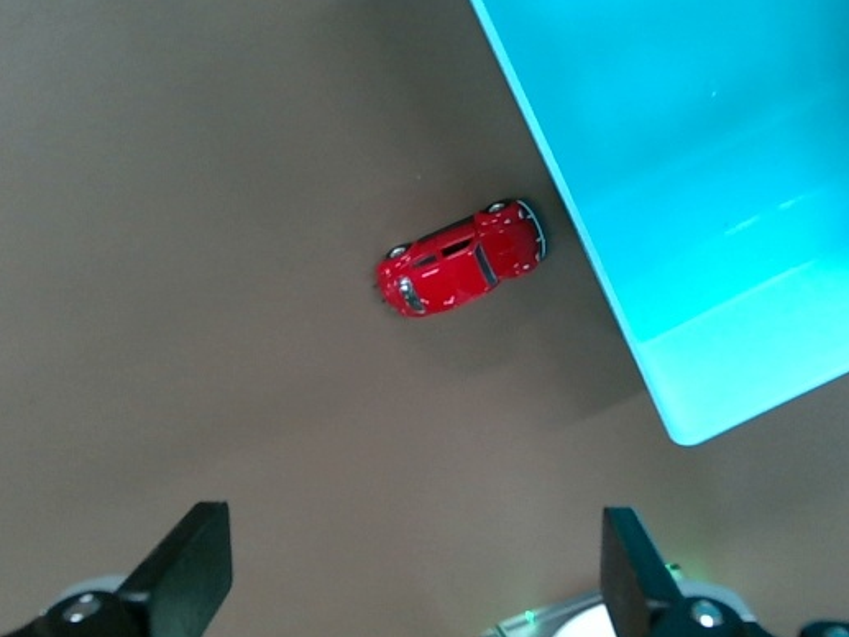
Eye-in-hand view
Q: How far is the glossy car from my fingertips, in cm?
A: approx 21.2 cm
